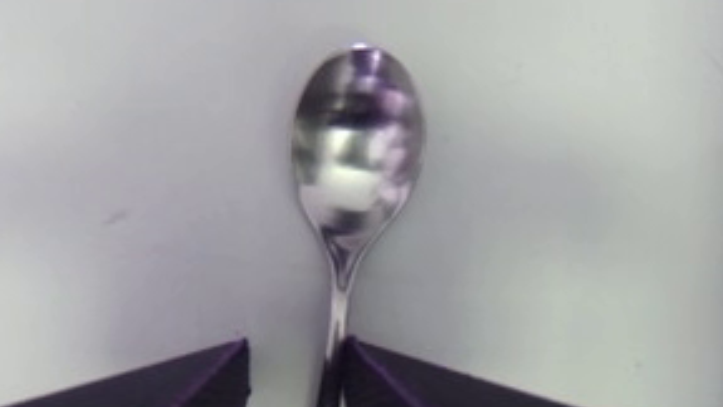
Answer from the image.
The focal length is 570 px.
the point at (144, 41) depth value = 13 cm
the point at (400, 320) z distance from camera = 12 cm
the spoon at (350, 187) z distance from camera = 11 cm
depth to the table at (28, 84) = 12 cm
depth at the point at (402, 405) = 7 cm
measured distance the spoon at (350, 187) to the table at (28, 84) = 8 cm
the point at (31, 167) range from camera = 12 cm
